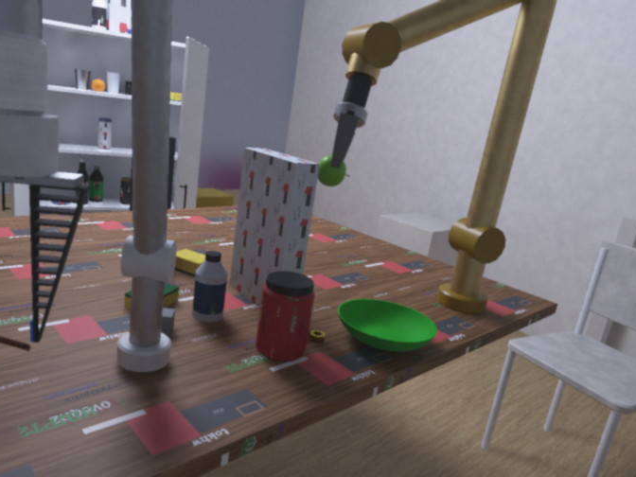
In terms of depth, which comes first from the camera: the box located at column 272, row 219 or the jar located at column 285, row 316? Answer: jar
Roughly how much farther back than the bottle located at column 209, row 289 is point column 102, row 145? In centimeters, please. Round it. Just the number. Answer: 151
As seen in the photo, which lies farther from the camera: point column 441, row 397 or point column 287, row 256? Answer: point column 441, row 397
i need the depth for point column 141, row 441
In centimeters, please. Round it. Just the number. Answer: 58
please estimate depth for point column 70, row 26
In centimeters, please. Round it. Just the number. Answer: 211
